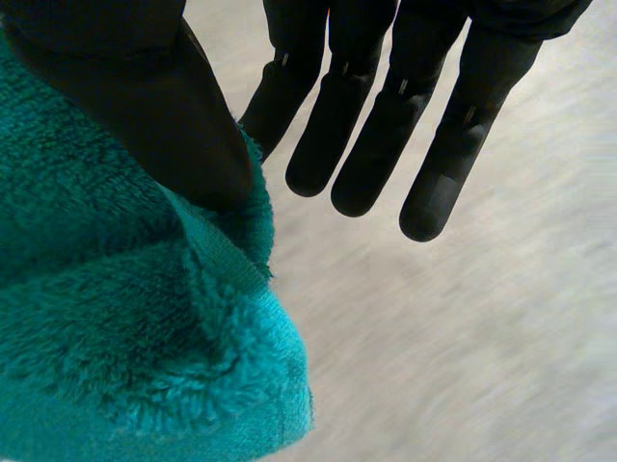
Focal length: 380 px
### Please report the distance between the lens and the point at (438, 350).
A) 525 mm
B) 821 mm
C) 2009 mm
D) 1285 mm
A) 525 mm

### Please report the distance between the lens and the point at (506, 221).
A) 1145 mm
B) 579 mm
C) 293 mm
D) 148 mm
B) 579 mm

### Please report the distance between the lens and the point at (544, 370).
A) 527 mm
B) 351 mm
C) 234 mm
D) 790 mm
A) 527 mm

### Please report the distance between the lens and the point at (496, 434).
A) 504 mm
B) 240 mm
A) 504 mm

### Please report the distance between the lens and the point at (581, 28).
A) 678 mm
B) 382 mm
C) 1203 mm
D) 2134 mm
A) 678 mm

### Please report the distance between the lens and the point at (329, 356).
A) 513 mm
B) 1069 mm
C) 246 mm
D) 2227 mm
A) 513 mm

